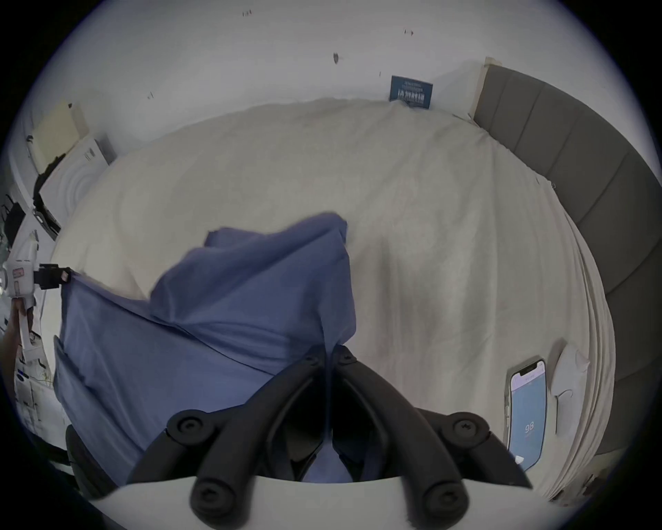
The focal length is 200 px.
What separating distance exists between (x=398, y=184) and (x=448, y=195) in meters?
0.07

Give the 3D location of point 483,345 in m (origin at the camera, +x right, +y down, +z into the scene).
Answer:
(0.139, 0.073, 0.133)

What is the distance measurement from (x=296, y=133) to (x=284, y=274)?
343 millimetres

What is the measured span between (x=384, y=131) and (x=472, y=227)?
0.28 meters

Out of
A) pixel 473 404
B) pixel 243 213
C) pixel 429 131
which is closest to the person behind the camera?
pixel 473 404

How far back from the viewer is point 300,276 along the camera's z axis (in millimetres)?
166

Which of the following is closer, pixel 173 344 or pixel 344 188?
pixel 173 344

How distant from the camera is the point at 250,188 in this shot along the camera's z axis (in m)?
0.26

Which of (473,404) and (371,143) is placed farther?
(371,143)

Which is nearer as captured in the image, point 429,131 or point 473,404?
point 473,404

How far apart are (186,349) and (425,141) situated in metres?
0.49

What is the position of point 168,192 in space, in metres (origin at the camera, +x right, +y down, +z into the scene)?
(-0.327, -0.148, 0.286)

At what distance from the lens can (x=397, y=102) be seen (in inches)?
19.90

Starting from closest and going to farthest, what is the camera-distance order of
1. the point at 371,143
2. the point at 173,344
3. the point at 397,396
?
the point at 397,396
the point at 173,344
the point at 371,143

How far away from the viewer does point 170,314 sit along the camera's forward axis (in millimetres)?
153

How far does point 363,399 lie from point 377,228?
171 millimetres

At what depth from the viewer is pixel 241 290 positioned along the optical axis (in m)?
0.17

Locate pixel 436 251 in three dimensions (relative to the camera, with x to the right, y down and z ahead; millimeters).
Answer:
(108, -15, 182)

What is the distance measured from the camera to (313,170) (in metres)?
0.26

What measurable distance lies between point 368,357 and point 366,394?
0.282 ft

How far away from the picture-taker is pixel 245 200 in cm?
24.2

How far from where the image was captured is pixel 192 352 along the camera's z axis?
14.7 centimetres

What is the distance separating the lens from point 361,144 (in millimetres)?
301
